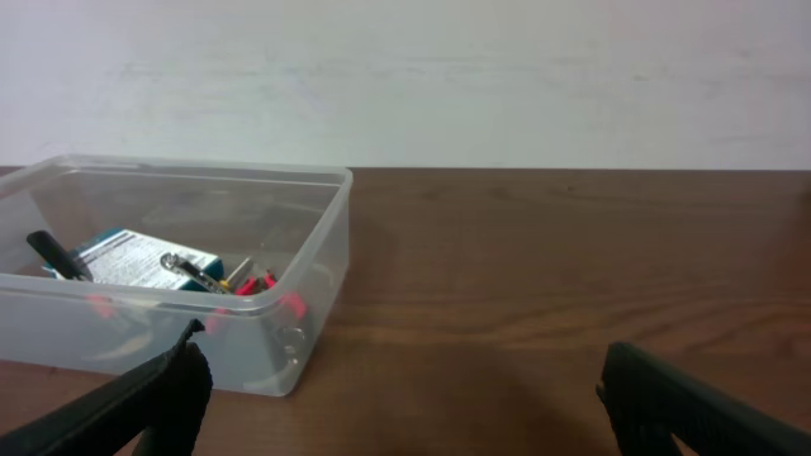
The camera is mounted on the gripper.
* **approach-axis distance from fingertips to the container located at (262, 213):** 0.30 metres.
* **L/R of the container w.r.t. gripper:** Left.
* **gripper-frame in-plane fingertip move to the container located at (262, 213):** Left by 0.14 metres; down by 0.09 metres.
